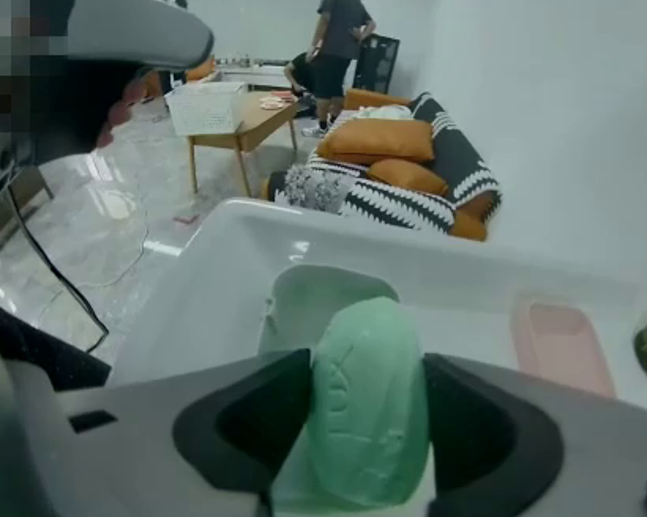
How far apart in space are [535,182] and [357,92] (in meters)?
1.666

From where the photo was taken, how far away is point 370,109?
59.75 inches

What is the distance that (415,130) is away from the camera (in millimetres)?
974

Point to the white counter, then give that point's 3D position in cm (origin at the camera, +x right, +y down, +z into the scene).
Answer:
(493, 281), at (13.3, 2.1, 15.7)

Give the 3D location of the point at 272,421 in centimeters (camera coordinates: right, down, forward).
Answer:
(-1.9, 5.5, 7.4)

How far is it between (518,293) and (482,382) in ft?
0.477

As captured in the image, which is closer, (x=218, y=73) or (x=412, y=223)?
(x=412, y=223)

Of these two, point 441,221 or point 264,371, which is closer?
point 264,371

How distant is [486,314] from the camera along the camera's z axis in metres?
0.155

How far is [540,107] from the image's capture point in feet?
1.175

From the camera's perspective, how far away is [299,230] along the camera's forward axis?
17.3cm

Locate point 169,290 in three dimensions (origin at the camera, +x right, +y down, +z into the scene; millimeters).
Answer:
(-94, 21, 138)

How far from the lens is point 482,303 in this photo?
157 millimetres

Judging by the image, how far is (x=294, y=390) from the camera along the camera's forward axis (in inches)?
3.34

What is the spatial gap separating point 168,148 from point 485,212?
7.862 ft

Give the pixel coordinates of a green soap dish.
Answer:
(306,293)

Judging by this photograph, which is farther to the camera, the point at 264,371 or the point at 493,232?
the point at 493,232

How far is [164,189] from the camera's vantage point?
4.861 feet

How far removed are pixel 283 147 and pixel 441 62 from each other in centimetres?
146.9
